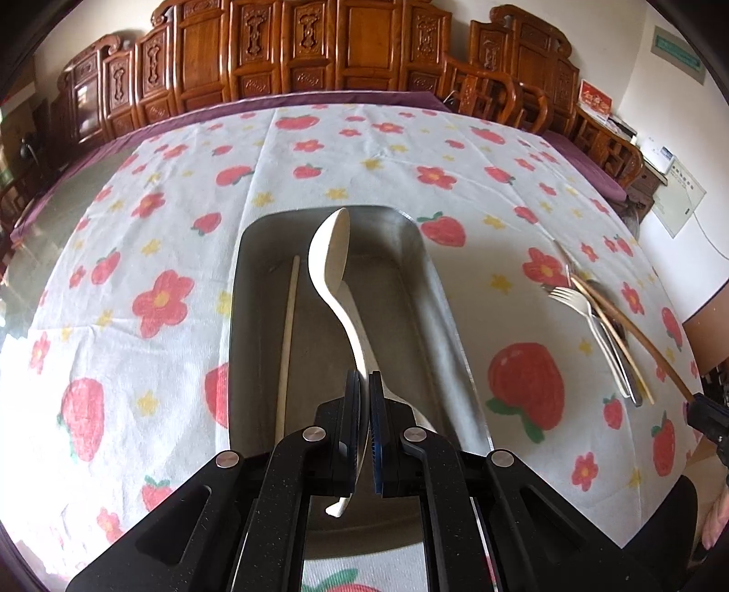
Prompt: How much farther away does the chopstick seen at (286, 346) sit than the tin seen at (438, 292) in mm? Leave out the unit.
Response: 26

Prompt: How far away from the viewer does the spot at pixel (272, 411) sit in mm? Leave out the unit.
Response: 165

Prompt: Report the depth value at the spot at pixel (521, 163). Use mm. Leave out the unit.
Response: 405

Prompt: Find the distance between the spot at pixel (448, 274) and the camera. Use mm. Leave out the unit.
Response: 239

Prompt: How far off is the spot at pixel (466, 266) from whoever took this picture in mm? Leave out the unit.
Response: 247

